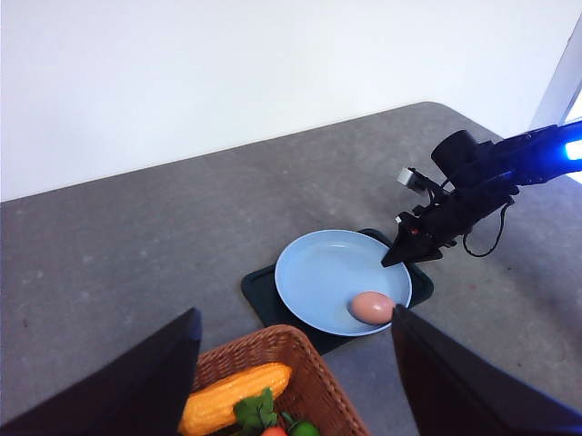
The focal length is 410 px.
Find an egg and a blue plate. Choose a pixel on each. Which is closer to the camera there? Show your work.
Egg: at (370, 306), depth ≈ 58.5 cm
Blue plate: at (326, 267), depth ≈ 67.0 cm
Compare the depths: 58.5 < 67.0
Answer: egg
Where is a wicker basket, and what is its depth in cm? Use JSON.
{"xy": [314, 397], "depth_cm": 47.1}
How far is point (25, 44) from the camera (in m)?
0.606
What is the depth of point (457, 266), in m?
0.705
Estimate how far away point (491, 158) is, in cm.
52.1
